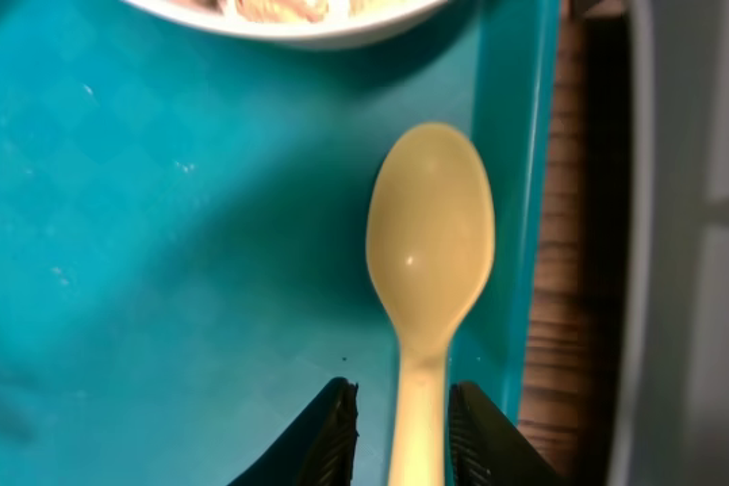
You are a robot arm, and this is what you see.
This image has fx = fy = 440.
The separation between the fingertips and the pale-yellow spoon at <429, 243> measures 4 centimeters.
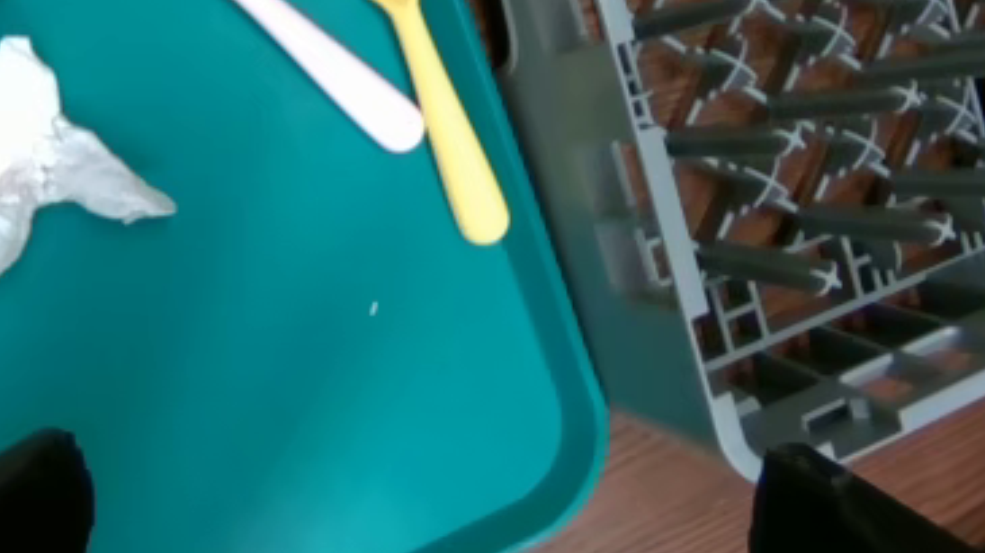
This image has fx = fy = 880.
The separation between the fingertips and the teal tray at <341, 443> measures 28 centimeters.
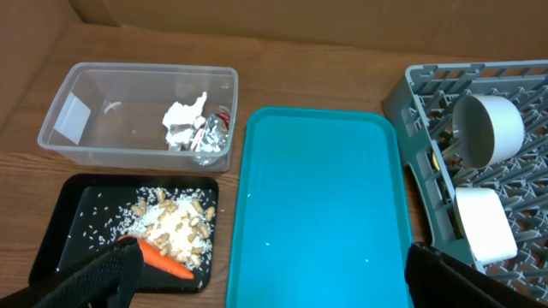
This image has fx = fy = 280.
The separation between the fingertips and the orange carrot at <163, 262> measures 41 centimeters.
